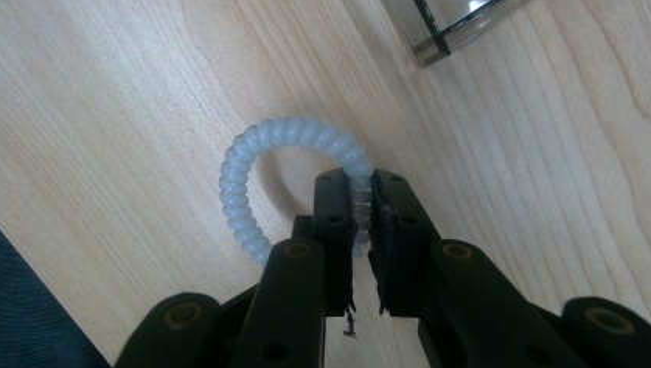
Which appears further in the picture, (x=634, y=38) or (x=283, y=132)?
(x=634, y=38)

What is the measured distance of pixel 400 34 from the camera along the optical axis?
12.9 centimetres

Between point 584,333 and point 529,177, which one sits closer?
point 584,333

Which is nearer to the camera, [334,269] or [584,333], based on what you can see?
[584,333]

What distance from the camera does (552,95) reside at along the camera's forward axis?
13.5cm

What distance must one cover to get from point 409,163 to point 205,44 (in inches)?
3.66

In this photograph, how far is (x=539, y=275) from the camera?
151 mm

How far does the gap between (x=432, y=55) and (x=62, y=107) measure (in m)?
0.147

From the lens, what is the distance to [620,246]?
149mm

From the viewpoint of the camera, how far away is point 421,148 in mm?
138

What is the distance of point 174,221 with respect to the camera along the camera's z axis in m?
0.143

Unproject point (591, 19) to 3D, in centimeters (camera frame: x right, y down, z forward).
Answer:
(10.2, -6.3, 12.9)

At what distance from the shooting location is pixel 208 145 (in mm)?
137

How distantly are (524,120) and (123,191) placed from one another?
167mm

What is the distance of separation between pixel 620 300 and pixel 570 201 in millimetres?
56

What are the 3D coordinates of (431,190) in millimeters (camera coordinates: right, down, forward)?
(44, 3, 142)

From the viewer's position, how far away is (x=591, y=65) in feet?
0.435
